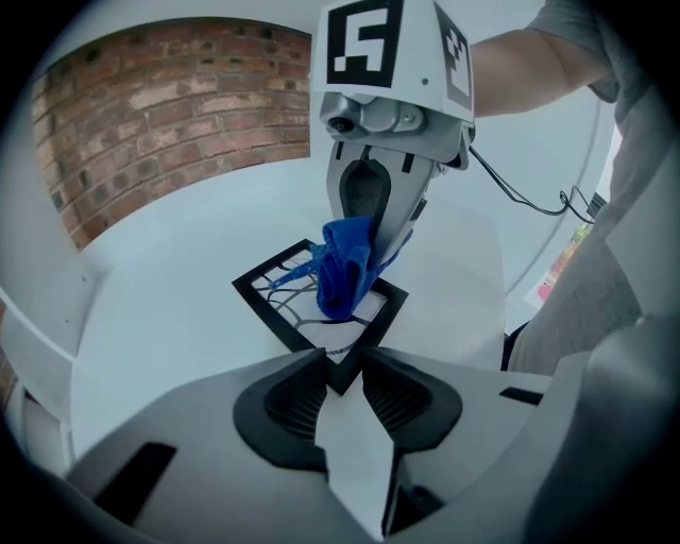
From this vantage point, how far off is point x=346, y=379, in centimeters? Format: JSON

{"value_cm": 10.1}

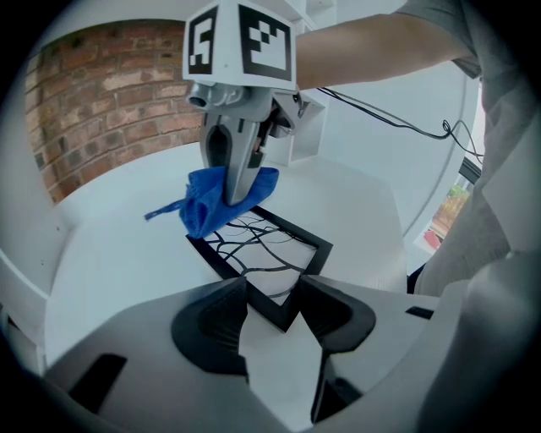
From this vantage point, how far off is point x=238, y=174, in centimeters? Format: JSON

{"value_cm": 12.6}

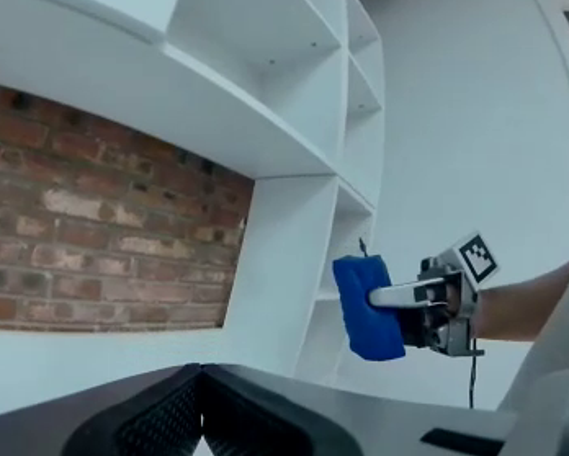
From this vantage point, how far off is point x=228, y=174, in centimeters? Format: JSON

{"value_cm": 67.5}

